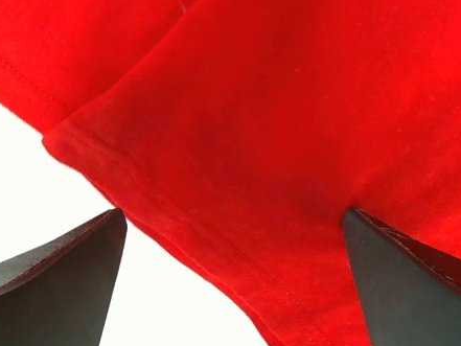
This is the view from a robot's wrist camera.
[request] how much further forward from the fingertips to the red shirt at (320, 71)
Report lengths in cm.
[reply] 1.2 cm
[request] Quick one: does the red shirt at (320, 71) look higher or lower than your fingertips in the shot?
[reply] higher
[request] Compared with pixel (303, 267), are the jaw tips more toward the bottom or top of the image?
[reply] top
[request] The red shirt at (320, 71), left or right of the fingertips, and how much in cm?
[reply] 2.4 cm to the right
